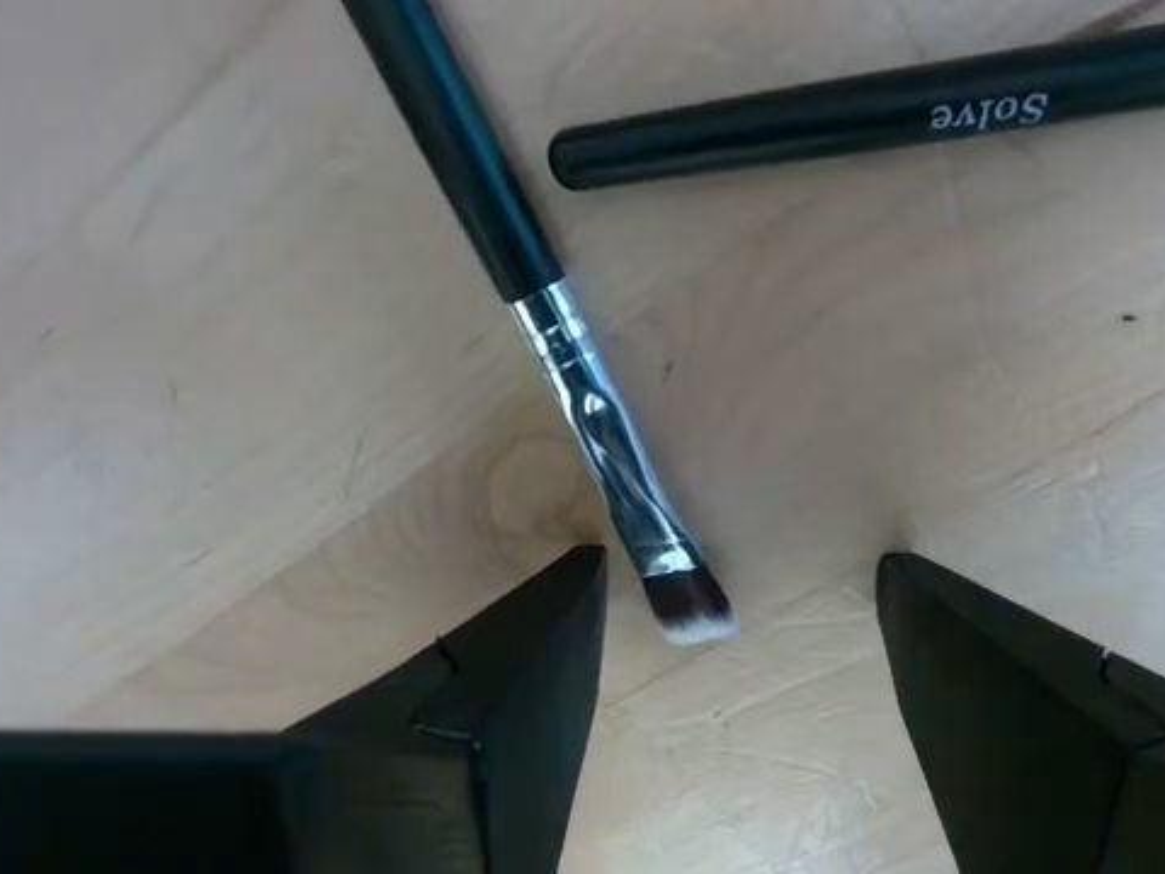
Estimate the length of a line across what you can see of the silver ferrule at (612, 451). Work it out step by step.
Real size ~ 3.6 cm
Endpoints: (536, 295), (672, 572)
Apparent size = sqrt((672 - 536)**2 + (572 - 295)**2) = 309 px
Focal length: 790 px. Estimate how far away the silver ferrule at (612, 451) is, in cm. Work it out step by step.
Distance from the camera = focal length * real size / apparent size = 790 * 3.6 / 309 = 9.2 cm
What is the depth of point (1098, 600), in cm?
9.2
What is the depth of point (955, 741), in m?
0.084
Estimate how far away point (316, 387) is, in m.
0.087
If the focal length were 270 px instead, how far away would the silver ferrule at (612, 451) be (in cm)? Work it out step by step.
Distance from the camera = focal length * real size / apparent size = 270 * 3.6 / 309 = 3.1 cm
